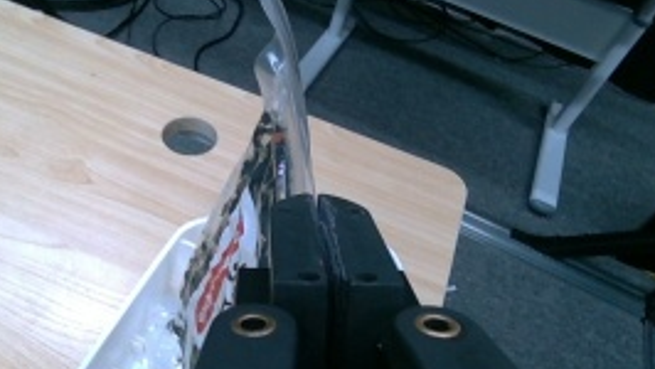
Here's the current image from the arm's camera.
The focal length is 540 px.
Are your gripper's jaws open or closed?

The jaws look closed, or very nearly so.

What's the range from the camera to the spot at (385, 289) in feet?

I'd estimate 0.3 feet.

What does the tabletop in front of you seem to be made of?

It seems to be made of wood or a wood-look laminate.

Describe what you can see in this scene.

My black gripper is over a light wood-coloured table, with a clear plastic package showing dark contents and a red and white label right by its jaws. A white container sits on the table underneath. Beyond the table there is dark carpet with light-coloured metal furniture legs and some black cables.

